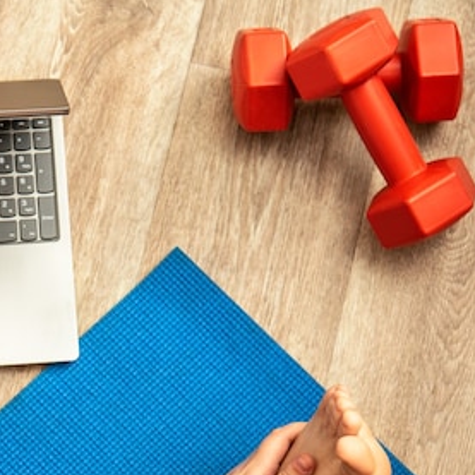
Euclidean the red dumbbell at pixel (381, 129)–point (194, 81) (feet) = 0.5
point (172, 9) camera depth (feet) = 4.0
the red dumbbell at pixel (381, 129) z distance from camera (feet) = 3.8
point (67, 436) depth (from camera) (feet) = 3.9
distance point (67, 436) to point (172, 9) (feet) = 1.2
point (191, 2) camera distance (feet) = 4.0
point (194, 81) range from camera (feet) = 4.0
